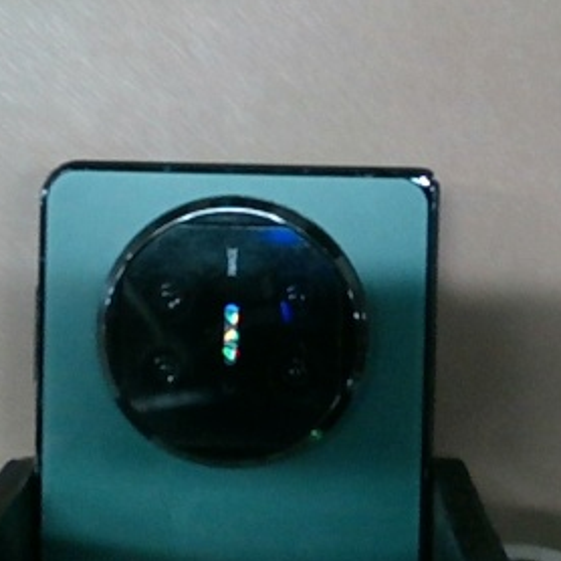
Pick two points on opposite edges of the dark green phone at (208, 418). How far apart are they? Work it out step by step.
Physical size ≈ 6.8 cm
Opposite edges: (38, 415), (427, 424)
Size in pixels = √((427 - 38)² + (424 - 415)²) = 389 px
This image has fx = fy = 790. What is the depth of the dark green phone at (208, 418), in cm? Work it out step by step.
Depth = focal length · physical size / size in pixels = 790 · 6.8 / 389 = 13.8 cm
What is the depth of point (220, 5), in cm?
15.1
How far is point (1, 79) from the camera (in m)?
0.15
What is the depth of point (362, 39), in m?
0.15
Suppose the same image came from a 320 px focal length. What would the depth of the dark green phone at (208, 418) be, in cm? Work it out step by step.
Depth = focal length · physical size / size in pixels = 320 · 6.8 / 389 = 5.6 cm
